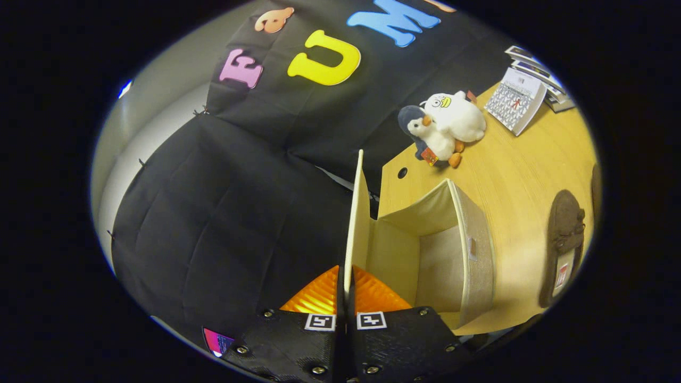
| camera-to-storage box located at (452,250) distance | 329 millimeters. |
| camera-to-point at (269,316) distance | 60 millimeters. |
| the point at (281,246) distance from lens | 788 millimeters. |
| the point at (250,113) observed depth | 843 millimeters. |
